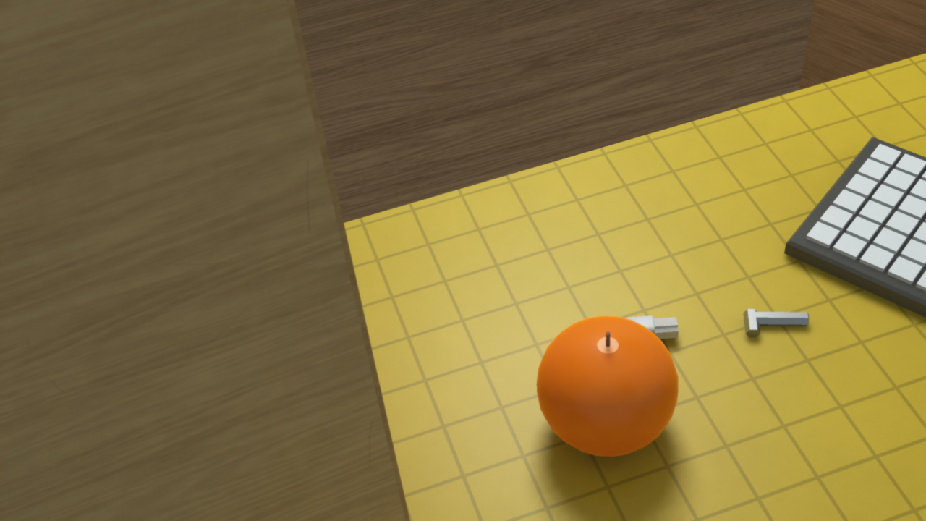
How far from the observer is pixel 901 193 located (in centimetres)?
77.3

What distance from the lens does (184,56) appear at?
35.9 cm

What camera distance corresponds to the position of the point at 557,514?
0.64 metres

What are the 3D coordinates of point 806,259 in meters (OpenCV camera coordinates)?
(0.230, -0.001, 0.754)

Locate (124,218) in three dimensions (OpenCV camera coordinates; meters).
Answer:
(-0.118, -0.015, 0.392)

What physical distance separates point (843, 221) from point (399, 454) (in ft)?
1.10

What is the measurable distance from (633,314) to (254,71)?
1.382ft

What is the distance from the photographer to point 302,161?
0.41 meters

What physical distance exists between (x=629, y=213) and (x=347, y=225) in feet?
0.67

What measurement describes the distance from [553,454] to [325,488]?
0.569 ft

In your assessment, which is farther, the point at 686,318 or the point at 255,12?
the point at 686,318

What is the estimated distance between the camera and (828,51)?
1841 millimetres

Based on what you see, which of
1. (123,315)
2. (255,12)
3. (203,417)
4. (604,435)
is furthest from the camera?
(604,435)

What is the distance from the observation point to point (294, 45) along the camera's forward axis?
373 mm

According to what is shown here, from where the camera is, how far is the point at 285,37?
1.212ft

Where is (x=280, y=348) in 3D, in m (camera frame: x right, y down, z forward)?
(-0.076, 0.037, 0.468)

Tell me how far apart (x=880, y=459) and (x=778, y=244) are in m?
0.18

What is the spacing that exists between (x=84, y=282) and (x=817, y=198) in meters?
0.56

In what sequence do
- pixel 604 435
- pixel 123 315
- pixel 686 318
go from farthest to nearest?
pixel 686 318, pixel 604 435, pixel 123 315

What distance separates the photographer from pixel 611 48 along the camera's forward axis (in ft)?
7.74

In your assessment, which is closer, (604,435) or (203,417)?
(203,417)

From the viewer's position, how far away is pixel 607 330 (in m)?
0.64
